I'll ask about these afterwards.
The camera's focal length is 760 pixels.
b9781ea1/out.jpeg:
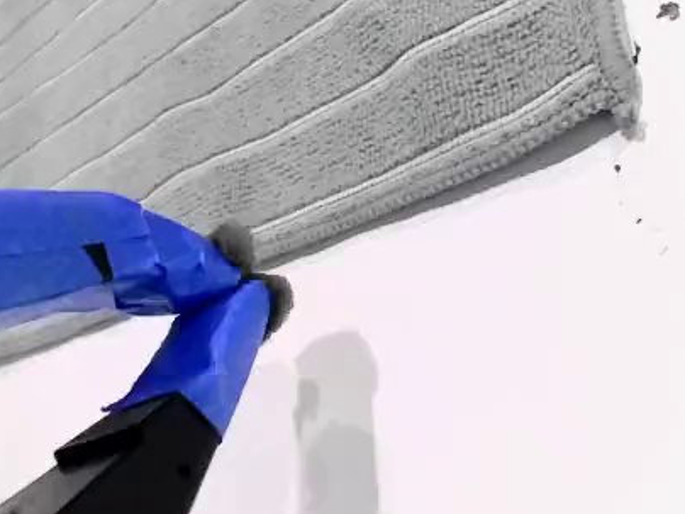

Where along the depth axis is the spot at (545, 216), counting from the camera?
14.2 cm
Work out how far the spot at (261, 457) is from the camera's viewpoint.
17.0 cm
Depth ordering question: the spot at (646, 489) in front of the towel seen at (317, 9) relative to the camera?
yep
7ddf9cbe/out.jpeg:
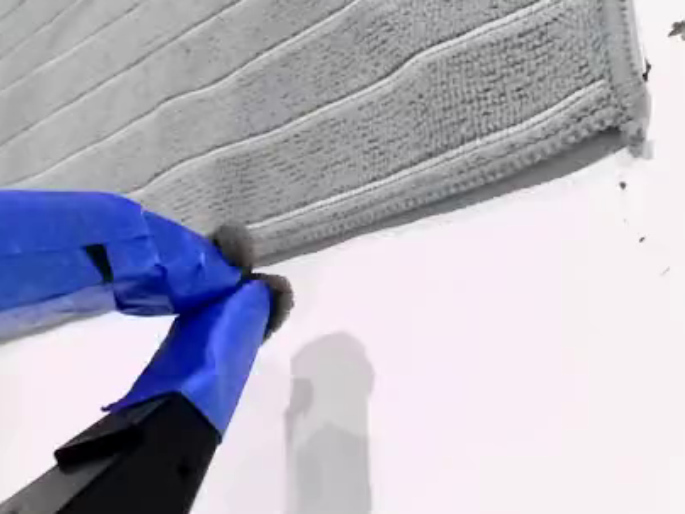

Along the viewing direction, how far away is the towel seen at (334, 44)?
18.9 cm
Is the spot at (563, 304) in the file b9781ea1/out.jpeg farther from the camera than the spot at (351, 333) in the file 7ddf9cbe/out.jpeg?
nope
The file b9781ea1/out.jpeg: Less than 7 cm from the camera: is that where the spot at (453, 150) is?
nope
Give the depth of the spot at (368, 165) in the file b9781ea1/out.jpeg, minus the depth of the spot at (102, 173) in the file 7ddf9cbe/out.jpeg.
-7.0 cm
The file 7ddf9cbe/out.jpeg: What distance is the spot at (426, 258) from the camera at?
15.6 cm
